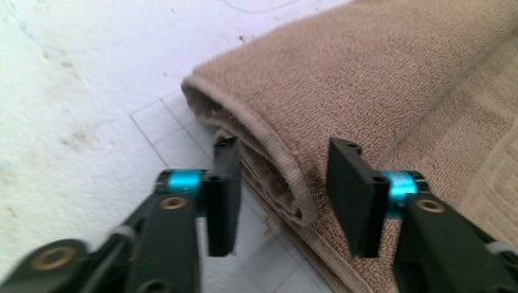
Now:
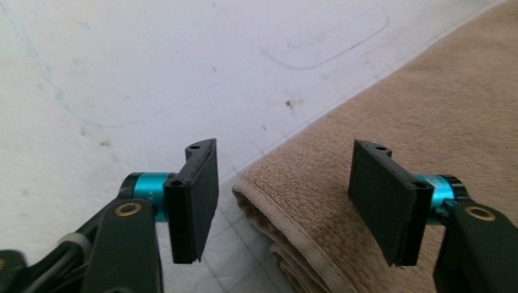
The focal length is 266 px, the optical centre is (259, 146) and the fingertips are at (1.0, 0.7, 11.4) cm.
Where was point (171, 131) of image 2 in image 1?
[130, 56]
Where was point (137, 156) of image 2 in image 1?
[97, 75]
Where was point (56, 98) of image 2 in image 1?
[20, 28]
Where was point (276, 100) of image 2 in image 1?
[230, 35]
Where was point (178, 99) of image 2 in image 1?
[138, 32]
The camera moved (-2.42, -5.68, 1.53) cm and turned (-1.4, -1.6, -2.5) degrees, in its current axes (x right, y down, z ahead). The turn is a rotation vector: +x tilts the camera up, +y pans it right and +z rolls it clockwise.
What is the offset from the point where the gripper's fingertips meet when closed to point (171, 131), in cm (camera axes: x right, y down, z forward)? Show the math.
Match in image 1: (130, 56)
Lens distortion: small
Without the rotation = (130, 56) rotated by (1.4, 1.6, 2.5) degrees = (142, 45)
Disparity in y = 45 - 131 = -86 px
Pixels from centre = 45 - 146 = -101 px
Depth = (focal length * move down - pixels from centre * move ahead) / disparity = (266 * (-5.68) - (-101) * 1.53) / (-86) = (-1510.88 - (-154.53)) / (-86) = -1356.35 / (-86) = 15.8 cm
Right of the camera = (x - centre x) * depth / focal length = (171 - 259) * 15.8 / 266 = -5.2 cm
Down from the camera = (y - centre y) * depth / focal length = (131 - 146) * 15.8 / 266 = -0.9 cm
Offset = (right, down, depth) - fingertips = (-5.2, -0.9, 15.8) - (1.0, 0.7, 11.4) = (-6.2, -1.6, 4.4) cm
Between the fingers? no
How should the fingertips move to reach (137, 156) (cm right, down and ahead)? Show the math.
Match in image 1: (97, 75)
Lens distortion: small
Without the rotation = (97, 75) rotated by (1.4, 1.6, 2.5) degrees = (109, 62)
Disparity in y = 62 - 156 = -94 px
Pixels from centre = 62 - 146 = -84 px
Depth = (focal length * move down - pixels from centre * move ahead) / disparity = (266 * (-5.68) - (-84) * 1.53) / (-94) = (-1510.88 - (-128.52)) / (-94) = -1382.36 / (-94) = 14.7 cm
Right of the camera = (x - centre x) * depth / focal length = (137 - 259) * 14.7 / 266 = -6.7 cm
Down from the camera = (y - centre y) * depth / focal length = (156 - 146) * 14.7 / 266 = 0.6 cm
Offset = (right, down, depth) - fingertips = (-6.7, 0.6, 14.7) - (1.0, 0.7, 11.4) = (-7.7, -0.1, 3.3) cm
Between the fingers? no
